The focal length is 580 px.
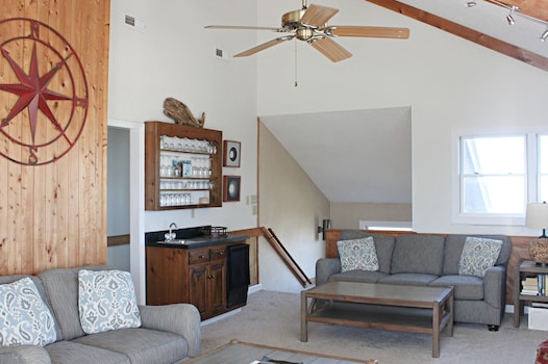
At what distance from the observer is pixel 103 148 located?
4.86 metres

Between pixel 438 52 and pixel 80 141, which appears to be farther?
pixel 438 52

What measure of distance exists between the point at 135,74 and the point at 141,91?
0.18m

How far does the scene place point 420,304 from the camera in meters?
5.04

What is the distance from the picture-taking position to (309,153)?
359 inches

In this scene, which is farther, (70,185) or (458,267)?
(458,267)

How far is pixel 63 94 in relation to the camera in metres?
4.46

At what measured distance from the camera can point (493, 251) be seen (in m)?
6.36

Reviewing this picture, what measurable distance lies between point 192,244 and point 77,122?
188 centimetres

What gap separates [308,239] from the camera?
992 cm

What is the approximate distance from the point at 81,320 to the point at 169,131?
263 cm

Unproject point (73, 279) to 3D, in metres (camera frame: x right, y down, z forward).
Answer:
(-1.48, 0.72, 4.21)

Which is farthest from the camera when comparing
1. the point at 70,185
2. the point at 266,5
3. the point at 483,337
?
the point at 266,5

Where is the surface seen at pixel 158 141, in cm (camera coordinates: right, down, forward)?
(-120, -42, 600)

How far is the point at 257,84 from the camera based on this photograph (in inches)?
327

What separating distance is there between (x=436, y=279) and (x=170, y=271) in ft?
9.42

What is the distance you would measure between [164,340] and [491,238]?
13.9 ft

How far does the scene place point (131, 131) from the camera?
19.7 feet

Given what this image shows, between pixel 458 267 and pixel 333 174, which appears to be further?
pixel 333 174

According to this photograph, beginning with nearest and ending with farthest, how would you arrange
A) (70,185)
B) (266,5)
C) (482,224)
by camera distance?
(70,185) < (482,224) < (266,5)

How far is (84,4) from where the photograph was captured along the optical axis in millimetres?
4665

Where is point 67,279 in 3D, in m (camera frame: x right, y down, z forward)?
(-1.51, 0.71, 4.17)

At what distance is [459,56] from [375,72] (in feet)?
3.49
